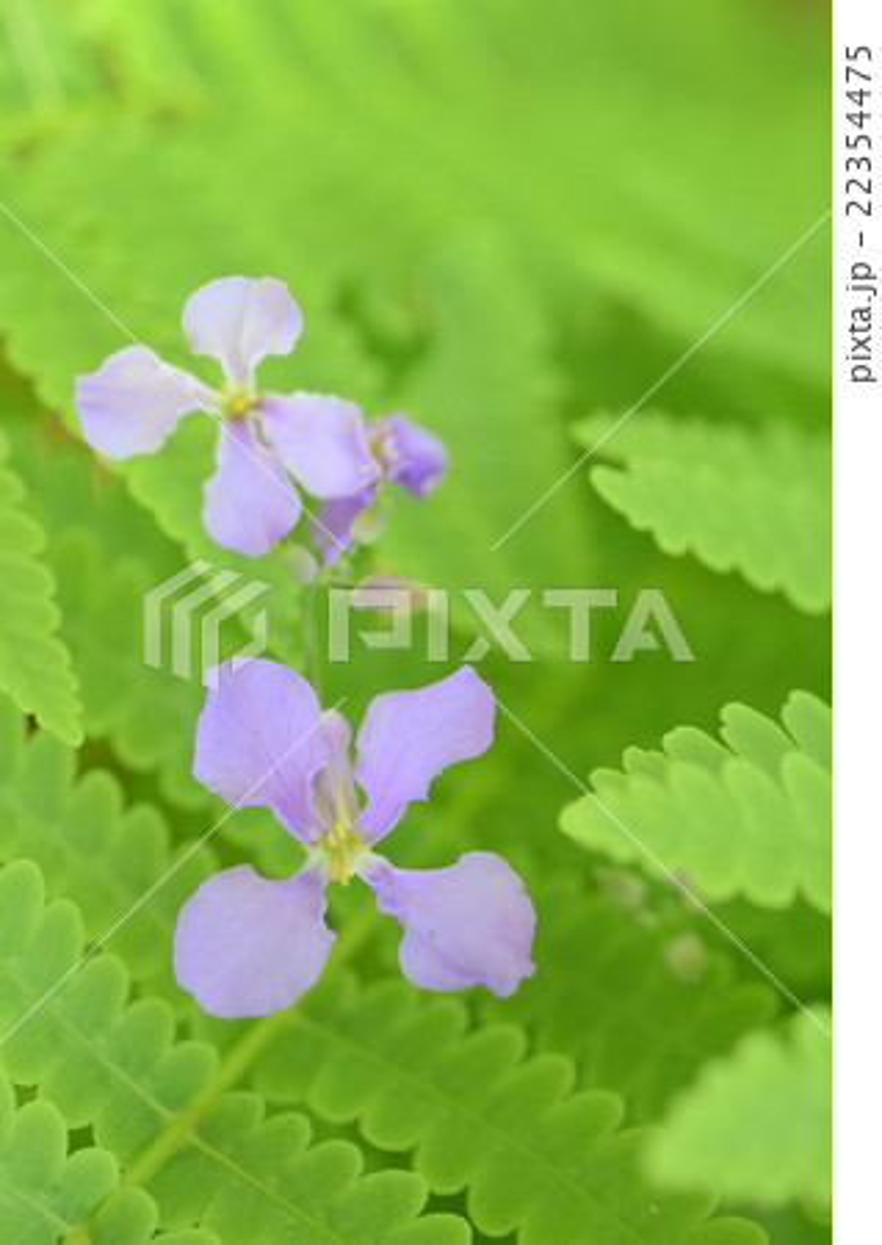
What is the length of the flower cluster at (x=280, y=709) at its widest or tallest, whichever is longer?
6.1 centimetres.
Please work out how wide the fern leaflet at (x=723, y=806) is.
1.5 centimetres.
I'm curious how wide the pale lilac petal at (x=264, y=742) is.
1.1 centimetres.
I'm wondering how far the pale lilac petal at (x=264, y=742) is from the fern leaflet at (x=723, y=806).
3.9 centimetres.
